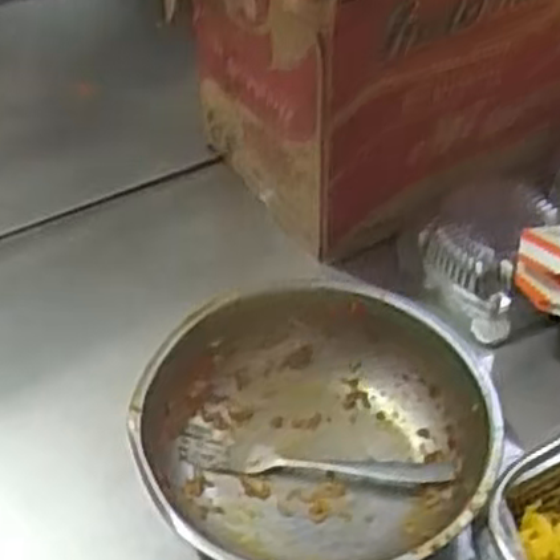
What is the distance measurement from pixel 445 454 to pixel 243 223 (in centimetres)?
37.7

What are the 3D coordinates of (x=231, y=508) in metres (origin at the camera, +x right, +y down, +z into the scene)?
(-0.031, 0.146, 0.623)

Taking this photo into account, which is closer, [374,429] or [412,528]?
[412,528]

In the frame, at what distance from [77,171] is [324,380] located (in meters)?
0.535

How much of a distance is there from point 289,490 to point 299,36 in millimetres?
311

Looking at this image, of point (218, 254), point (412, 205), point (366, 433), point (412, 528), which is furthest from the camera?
point (218, 254)

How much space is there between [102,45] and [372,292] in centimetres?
58.1

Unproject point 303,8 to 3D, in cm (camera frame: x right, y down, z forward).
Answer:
(1.6, -18.6, 68.0)

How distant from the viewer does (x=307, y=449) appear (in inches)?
25.84

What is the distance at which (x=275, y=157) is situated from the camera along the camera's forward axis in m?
0.767

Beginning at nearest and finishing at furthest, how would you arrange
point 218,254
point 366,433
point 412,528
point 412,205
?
point 412,528 → point 366,433 → point 412,205 → point 218,254

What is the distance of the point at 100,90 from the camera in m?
1.081

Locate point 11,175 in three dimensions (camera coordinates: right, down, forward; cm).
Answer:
(-30.5, -11.8, 112.5)

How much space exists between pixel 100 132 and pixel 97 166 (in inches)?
1.52

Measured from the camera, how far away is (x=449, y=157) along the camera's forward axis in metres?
0.786

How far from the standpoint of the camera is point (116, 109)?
1.092 m

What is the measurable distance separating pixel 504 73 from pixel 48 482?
0.454 metres

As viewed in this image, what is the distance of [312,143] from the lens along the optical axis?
0.726 m

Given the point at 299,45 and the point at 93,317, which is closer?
the point at 299,45

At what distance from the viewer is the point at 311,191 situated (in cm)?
75.6

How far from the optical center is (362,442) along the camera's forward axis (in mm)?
662

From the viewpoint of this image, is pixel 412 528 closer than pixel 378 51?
Yes

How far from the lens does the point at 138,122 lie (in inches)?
42.78
